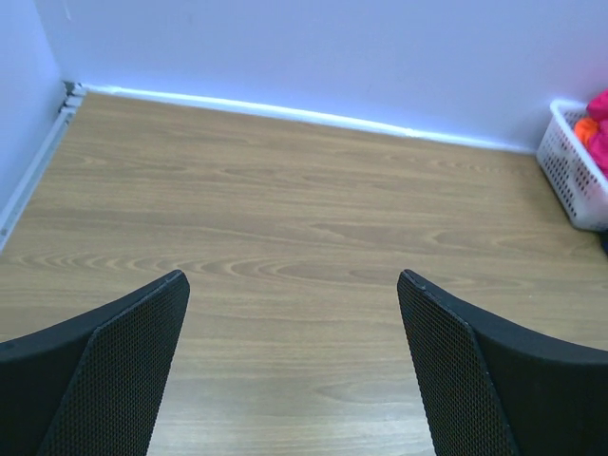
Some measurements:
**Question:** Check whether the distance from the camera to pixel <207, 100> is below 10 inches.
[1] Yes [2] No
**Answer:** [2]

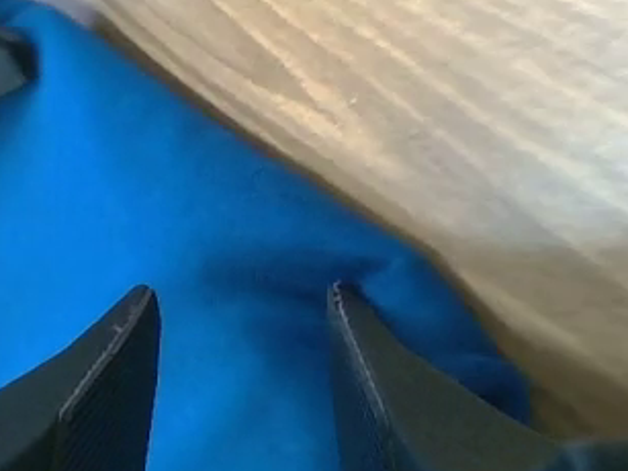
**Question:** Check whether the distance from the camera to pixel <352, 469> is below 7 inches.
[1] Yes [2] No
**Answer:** [1]

